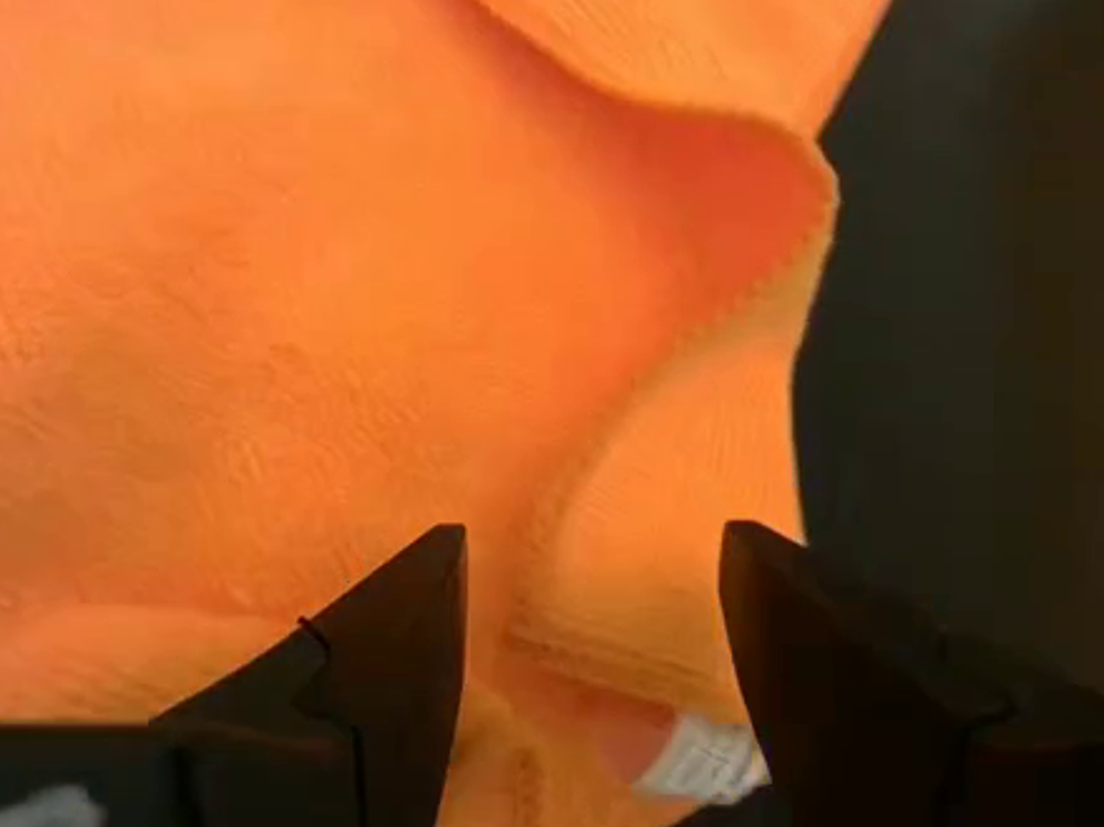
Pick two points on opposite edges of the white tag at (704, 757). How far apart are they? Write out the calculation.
True size: about 1.2 cm
Endpoints: (698, 798), (711, 721)
Size in the image = sqrt((711 - 698)^2 + (798 - 721)^2) = 78 px
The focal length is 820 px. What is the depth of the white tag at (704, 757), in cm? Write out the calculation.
Distance = focal length * true size / size in the image = 820 * 1.2 / 78 = 12.6 cm
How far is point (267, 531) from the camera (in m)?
0.121
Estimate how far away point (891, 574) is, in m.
0.153
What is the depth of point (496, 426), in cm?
13.4
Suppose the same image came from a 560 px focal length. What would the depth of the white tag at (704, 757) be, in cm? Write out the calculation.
Distance = focal length * true size / size in the image = 560 * 1.2 / 78 = 8.6 cm
